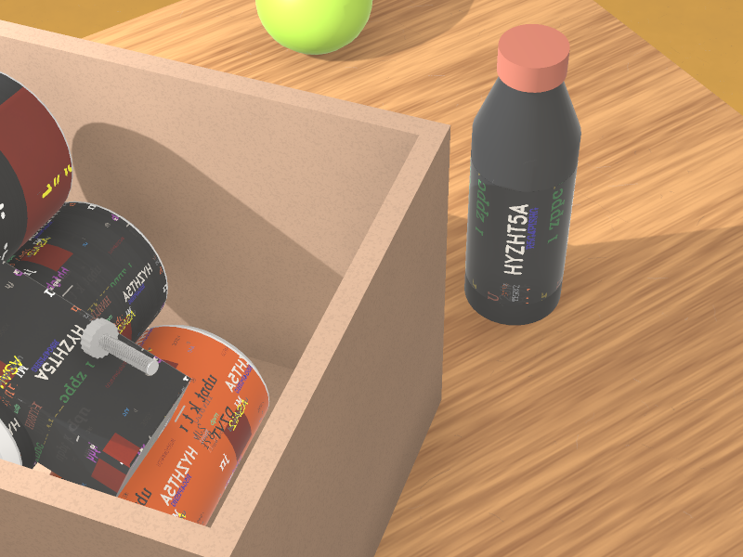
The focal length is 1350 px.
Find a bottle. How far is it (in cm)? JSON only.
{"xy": [522, 180], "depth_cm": 59.1}
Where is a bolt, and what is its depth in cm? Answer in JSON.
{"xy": [108, 342], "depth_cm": 49.7}
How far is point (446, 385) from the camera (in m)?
0.638
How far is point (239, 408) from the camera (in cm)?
56.7
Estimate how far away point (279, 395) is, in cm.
63.2
